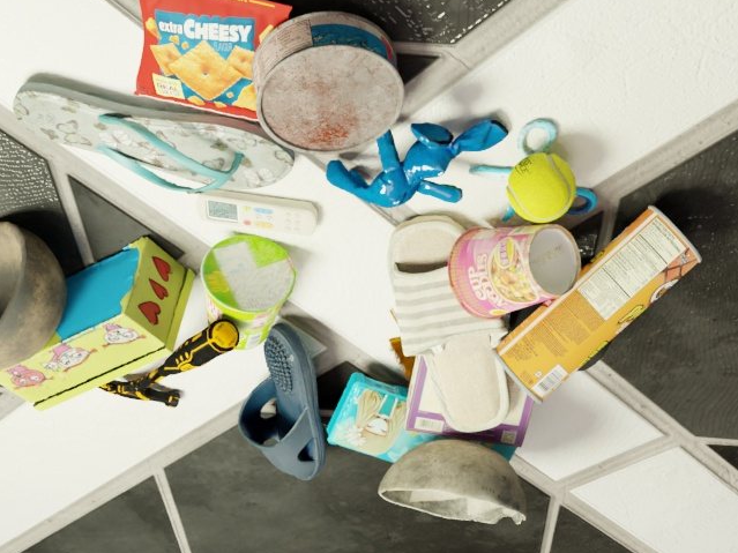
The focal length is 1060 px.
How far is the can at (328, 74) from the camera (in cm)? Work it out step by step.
Opposite edges: (252, 80), (403, 81)
Actual size across the view: about 13.3 cm
Size in the image = sqrt((403 - 252)^2 + (81 - 80)^2) = 151 px
Depth = focal length * actual size / size in the image = 1060 * 13.3 / 151 = 93.4 cm
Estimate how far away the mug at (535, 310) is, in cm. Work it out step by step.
Opposite edges: (508, 331), (590, 264)
Actual size across the view: about 11.5 cm
Size in the image = sqrt((590 - 508)^2 + (331 - 264)^2) = 106 px
Depth = focal length * actual size / size in the image = 1060 * 11.5 / 106 = 115.0 cm
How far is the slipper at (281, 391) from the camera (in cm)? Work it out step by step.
Opposite edges: (277, 322), (303, 480)
Actual size across the view: about 19.4 cm
Size in the image = sqrt((303 - 277)^2 + (480 - 322)^2) = 160 px
Depth = focal length * actual size / size in the image = 1060 * 19.4 / 160 = 128.5 cm
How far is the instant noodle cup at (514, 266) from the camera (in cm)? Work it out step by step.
Opposite edges: (447, 271), (580, 271)
Actual size across the view: about 13.2 cm
Size in the image = 580 - 447 = 133 px
Depth = focal length * actual size / size in the image = 1060 * 13.2 / 133 = 105.2 cm
